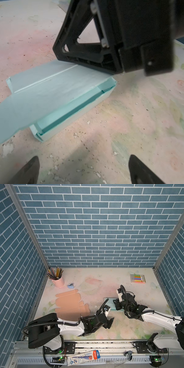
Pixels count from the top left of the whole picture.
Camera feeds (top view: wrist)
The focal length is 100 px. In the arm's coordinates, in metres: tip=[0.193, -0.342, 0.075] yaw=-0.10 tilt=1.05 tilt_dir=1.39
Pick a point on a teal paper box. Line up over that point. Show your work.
Teal paper box: pixel (75, 117)
Spot straight below the gripper: (75, 165)
Offset right in the picture ≈ -0.003 m
Offset up in the picture ≈ 0.065 m
Picture right, in the arm's axes = (cos(yaw), sin(yaw)) = (cos(-0.10), sin(-0.10)) = (0.995, -0.100)
Picture up, in the arm's axes = (-sin(yaw), cos(yaw)) = (0.100, 0.995)
Move = offset right × picture right + offset up × picture up = -0.003 × (0.995, -0.100) + 0.065 × (0.100, 0.995) = (0.004, 0.065) m
Goal = tip + move = (0.193, -0.342) + (0.004, 0.065) = (0.197, -0.277) m
Distance to move = √(0.004² + 0.065²) = 0.065 m
Lined up before the move (within 0.02 m)? 0.065 ≥ 0.02, so no
